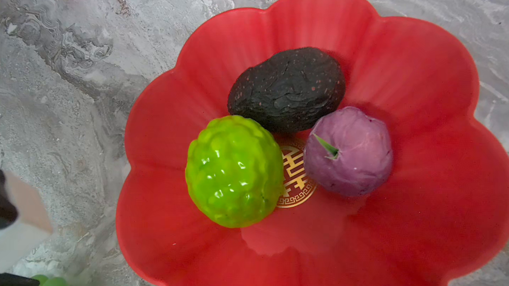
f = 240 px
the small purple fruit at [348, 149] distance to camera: 15 centimetres
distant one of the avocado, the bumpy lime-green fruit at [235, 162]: the avocado
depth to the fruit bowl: 17 centimetres
